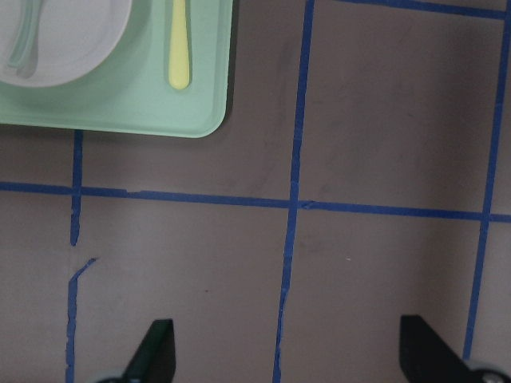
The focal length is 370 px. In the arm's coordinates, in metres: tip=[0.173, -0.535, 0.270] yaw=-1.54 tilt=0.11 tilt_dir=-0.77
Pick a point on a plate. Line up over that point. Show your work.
Plate: pixel (81, 32)
Where the gripper would land: (251, 235)
Offset right in the image ≈ -0.177 m
Offset up in the image ≈ 0.227 m
Image right, in the arm's axes = (cos(yaw), sin(yaw)) = (cos(-1.54), sin(-1.54)) = (0.031, -1.000)
Image up, in the arm's axes = (-sin(yaw), cos(yaw)) = (1.000, 0.031)
Move = offset right · image right + offset up · image up = -0.177 · (0.031, -1.000) + 0.227 · (1.000, 0.031) = (0.222, 0.184) m
New position = tip + move = (0.173, -0.535) + (0.222, 0.184) = (0.395, -0.351) m
Distance to move = √(0.222² + 0.184²) = 0.288 m
Already lined up (within 0.02 m)? 0.288 ≥ 0.02, so no
